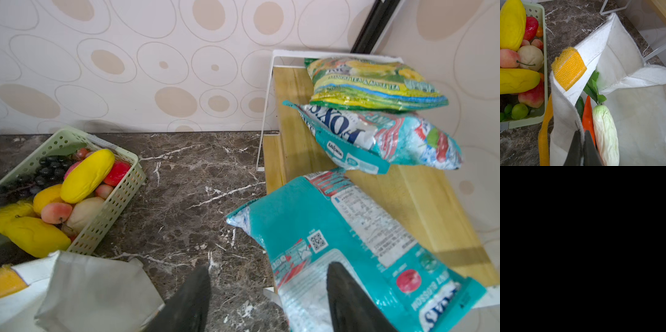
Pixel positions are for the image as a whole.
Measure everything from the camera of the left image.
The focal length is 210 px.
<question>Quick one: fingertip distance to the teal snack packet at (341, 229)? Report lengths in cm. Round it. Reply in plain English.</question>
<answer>Measured at the fingertips, my distance to the teal snack packet at (341, 229) is 8 cm.</answer>
